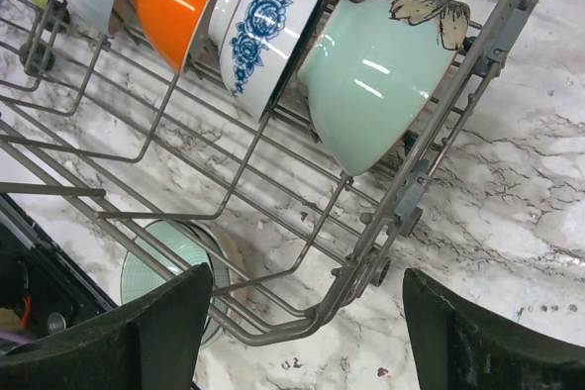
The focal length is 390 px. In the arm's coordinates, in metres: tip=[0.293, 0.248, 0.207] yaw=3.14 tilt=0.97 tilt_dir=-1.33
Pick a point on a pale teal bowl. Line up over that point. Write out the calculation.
Pale teal bowl: at (379, 59)
Where the gripper would land: (368, 265)
Gap right in the image ≈ 0.022 m
Gap up in the image ≈ 0.107 m
Image right, in the arm's axes = (cos(yaw), sin(yaw)) = (cos(3.14), sin(3.14)) = (-1.000, 0.002)
Image up, in the arm's axes = (-sin(yaw), cos(yaw)) = (-0.002, -1.000)
Move = gap right * image right + gap up * image up = 0.022 * (-1.000, 0.002) + 0.107 * (-0.002, -1.000) = (-0.022, -0.107) m
New position = tip + move = (0.293, 0.248) + (-0.022, -0.107) = (0.271, 0.141) m
Distance to move = sqrt((-0.022)^2 + (-0.107)^2) = 0.109 m
Lined up before the move (within 0.02 m)? 0.109 >= 0.02, so no
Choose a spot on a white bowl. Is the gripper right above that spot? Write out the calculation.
White bowl: at (269, 21)
Where the gripper would land: (368, 265)
Gap right in the image ≈ -0.041 m
Gap up in the image ≈ 0.143 m
Image right, in the arm's axes = (cos(yaw), sin(yaw)) = (cos(3.14), sin(3.14)) = (-1.000, 0.002)
Image up, in the arm's axes = (-sin(yaw), cos(yaw)) = (-0.002, -1.000)
Move = gap right * image right + gap up * image up = -0.041 * (-1.000, 0.002) + 0.143 * (-0.002, -1.000) = (0.041, -0.143) m
New position = tip + move = (0.293, 0.248) + (0.041, -0.143) = (0.334, 0.105) m
Distance to move = sqrt(0.041^2 + (-0.143)^2) = 0.149 m
Lined up (within 0.02 m)? 0.149 >= 0.02, so no
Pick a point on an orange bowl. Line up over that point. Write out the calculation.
Orange bowl: at (170, 11)
Where the gripper would land: (368, 265)
Gap right in the image ≈ -0.123 m
Gap up in the image ≈ 0.176 m
Image right, in the arm's axes = (cos(yaw), sin(yaw)) = (cos(3.14), sin(3.14)) = (-1.000, 0.002)
Image up, in the arm's axes = (-sin(yaw), cos(yaw)) = (-0.002, -1.000)
Move = gap right * image right + gap up * image up = -0.123 * (-1.000, 0.002) + 0.176 * (-0.002, -1.000) = (0.123, -0.176) m
New position = tip + move = (0.293, 0.248) + (0.123, -0.176) = (0.416, 0.072) m
Distance to move = sqrt(0.123^2 + (-0.176)^2) = 0.215 m
Lined up before the move (within 0.02 m)? 0.215 >= 0.02, so no
